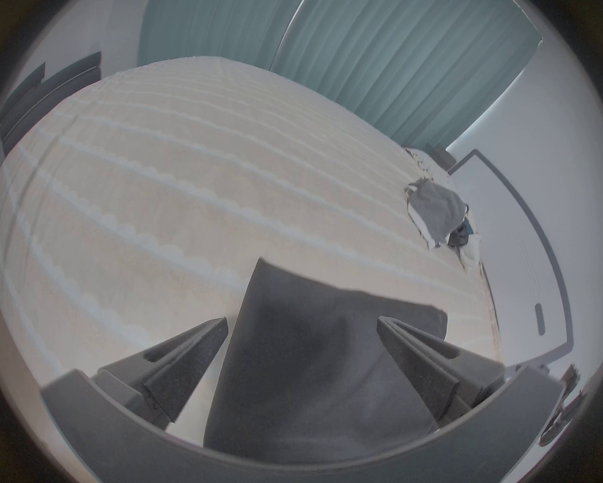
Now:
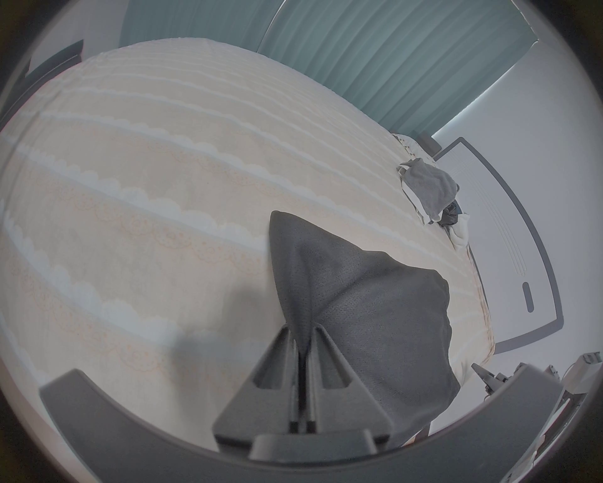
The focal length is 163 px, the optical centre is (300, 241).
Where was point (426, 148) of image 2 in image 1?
[440, 162]
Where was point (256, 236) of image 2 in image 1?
[244, 278]
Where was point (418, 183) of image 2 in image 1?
[424, 206]
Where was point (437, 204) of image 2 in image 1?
[443, 227]
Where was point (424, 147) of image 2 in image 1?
[438, 161]
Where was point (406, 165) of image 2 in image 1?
[414, 186]
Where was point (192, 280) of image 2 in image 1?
[191, 313]
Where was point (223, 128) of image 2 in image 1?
[224, 170]
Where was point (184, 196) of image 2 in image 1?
[187, 243]
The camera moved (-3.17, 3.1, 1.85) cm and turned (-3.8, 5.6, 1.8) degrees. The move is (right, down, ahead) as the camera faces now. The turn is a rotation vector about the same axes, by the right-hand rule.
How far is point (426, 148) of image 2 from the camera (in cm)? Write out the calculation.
Match in image 1: (440, 162)
Lens distortion: too large to triangulate
Depth: about 112.7 cm
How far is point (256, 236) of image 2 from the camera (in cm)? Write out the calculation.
Match in image 1: (244, 278)
Lens distortion: small
Corrected for the turn = (244, 278) rotated by (3.8, -5.6, -1.8) degrees = (227, 270)
Disparity in y = 270 - 236 = 34 px
Pixels from centre = 270 - 241 = 29 px
Depth = (focal length * move down - pixels from centre * move ahead) / disparity = (163 * 3.1 - 29 * 1.85) / 34 = (505.3 - 53.65) / 34 = 451.65 / 34 = 13.3 cm
